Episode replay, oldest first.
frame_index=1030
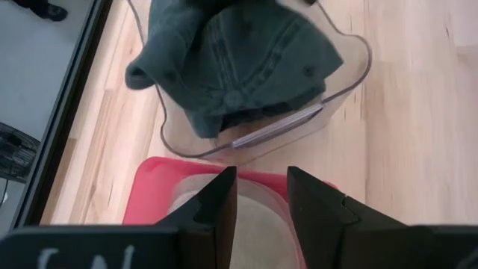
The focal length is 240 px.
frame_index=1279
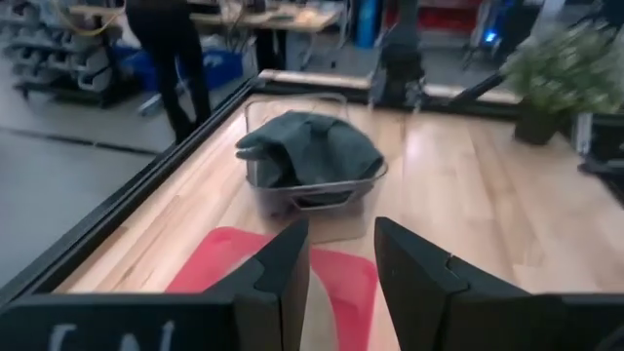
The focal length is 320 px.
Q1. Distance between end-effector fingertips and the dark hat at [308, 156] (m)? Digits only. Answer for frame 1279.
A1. 0.309

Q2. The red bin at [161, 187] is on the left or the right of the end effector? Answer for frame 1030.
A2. left

